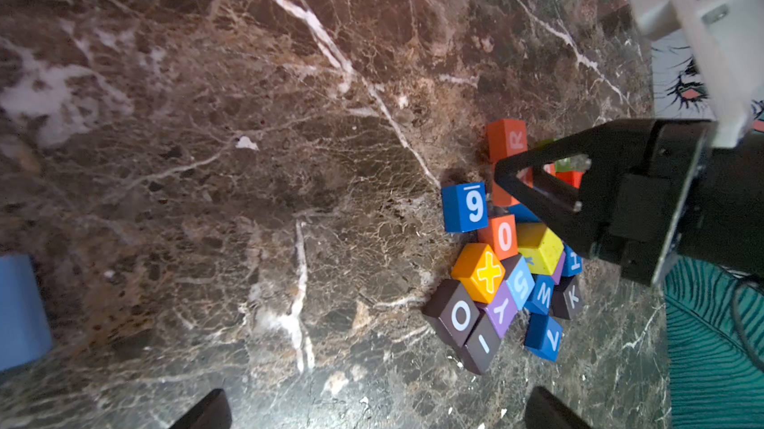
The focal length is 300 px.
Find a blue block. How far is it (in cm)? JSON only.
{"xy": [544, 336], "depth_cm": 25.8}
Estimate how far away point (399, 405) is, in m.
0.186
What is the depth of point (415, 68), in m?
0.198
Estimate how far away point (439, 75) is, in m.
0.211
